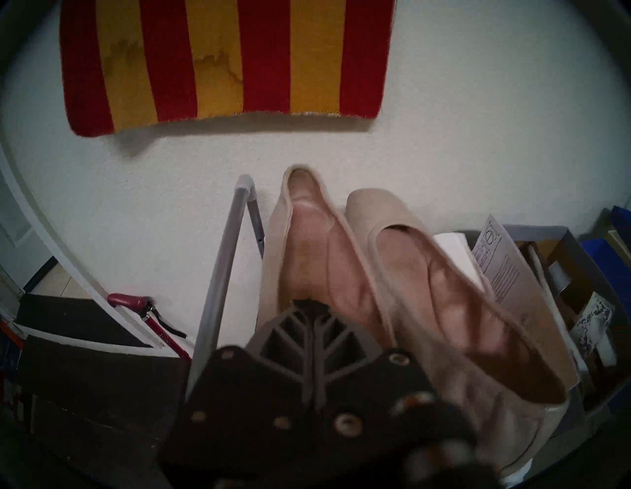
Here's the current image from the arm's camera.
(1) Give the depth of point (325, 148) relative to the camera.
Solution: ~29.2 cm
(2) Give the depth of point (496, 173) relative to the camera.
Solution: ~31.9 cm
(3) Give the depth of point (217, 437) relative to the camera.
Solution: ~4.9 cm
(4) Give the depth of point (153, 182) relative to the camera.
Solution: ~30.9 cm
